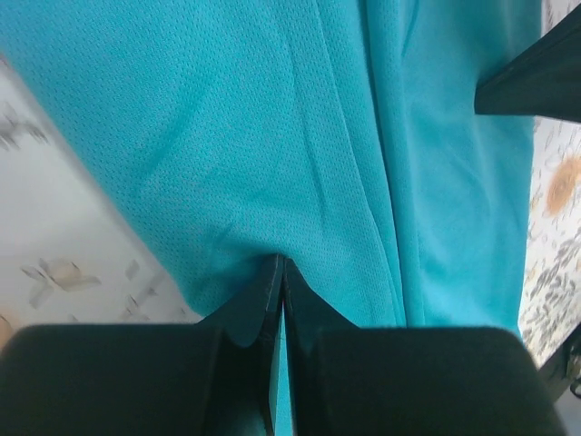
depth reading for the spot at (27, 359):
3.1 cm
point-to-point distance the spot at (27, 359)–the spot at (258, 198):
10.6 cm
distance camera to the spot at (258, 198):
13.4 cm
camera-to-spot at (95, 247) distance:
11.4 cm
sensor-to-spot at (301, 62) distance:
12.4 cm
